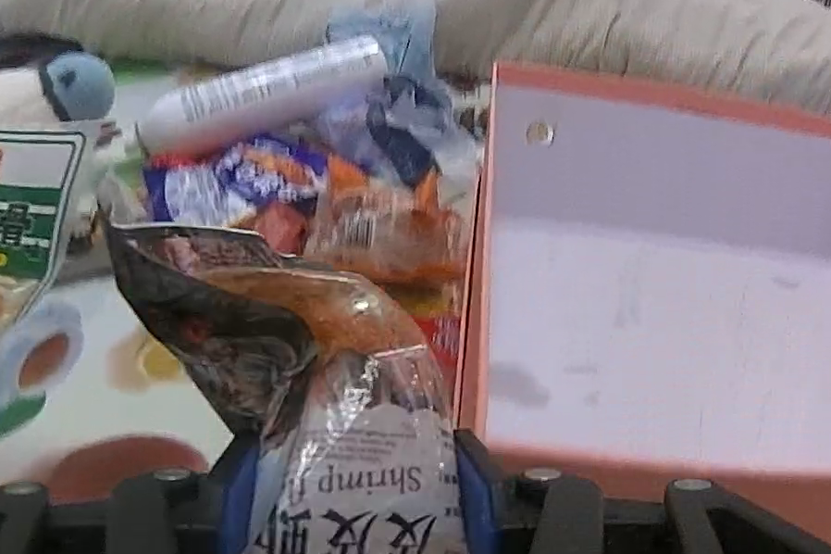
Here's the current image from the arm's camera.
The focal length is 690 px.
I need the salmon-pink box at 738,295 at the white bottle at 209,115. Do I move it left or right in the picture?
left
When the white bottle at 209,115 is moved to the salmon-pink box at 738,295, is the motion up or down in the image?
down
